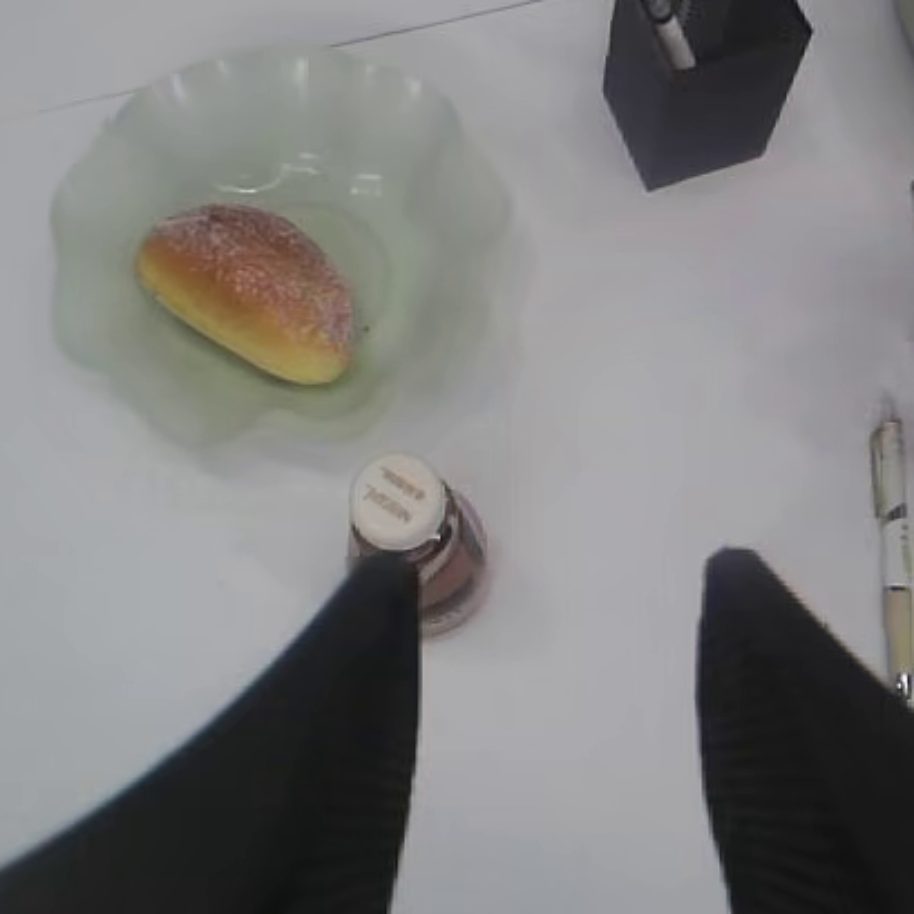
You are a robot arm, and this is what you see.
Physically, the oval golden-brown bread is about 107 millimetres in length.
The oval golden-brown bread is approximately 66 millimetres in width.
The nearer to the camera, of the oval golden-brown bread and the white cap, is the white cap.
